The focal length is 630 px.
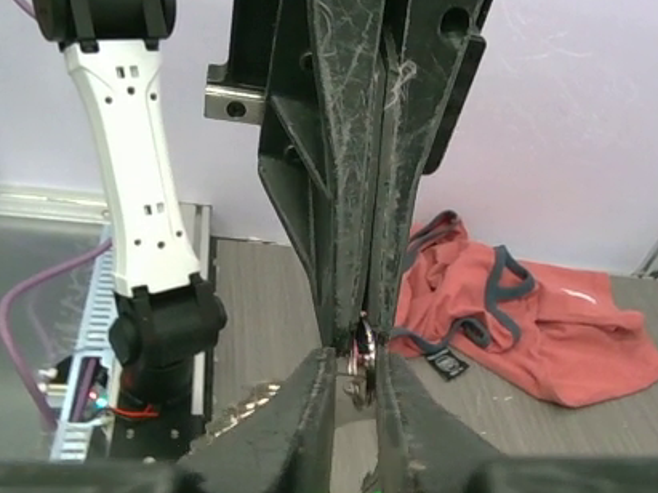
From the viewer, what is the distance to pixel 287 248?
831 mm

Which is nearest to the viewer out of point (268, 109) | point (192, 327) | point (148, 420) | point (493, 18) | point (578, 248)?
point (268, 109)

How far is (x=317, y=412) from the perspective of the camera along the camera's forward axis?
10.2 cm

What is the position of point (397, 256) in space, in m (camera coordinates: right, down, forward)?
(0.017, 0.003, 0.150)

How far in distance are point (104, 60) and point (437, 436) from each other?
45.1 centimetres

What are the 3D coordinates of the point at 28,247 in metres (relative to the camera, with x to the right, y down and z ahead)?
(-0.345, 0.002, 0.740)

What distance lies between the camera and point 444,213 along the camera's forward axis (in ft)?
2.764

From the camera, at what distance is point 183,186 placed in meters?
0.835

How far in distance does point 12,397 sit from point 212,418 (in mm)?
181

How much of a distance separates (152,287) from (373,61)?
15.66 inches

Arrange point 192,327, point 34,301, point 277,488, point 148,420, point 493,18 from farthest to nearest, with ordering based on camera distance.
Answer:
point 493,18, point 34,301, point 148,420, point 192,327, point 277,488

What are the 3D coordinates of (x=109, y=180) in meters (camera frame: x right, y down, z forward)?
(-0.168, -0.051, 0.496)

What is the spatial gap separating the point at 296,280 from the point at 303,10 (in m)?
0.633

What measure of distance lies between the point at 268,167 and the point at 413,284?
1.939 feet

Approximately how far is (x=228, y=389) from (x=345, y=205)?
526 millimetres

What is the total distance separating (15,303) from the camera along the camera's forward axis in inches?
26.39

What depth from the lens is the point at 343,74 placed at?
0.146 m

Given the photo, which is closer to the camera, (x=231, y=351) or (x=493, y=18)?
(x=231, y=351)

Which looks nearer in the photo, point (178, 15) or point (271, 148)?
point (271, 148)

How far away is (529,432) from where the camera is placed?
0.668 metres

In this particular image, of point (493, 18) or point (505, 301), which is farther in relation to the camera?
point (505, 301)

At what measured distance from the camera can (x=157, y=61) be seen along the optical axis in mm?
494

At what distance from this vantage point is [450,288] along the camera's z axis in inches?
29.43
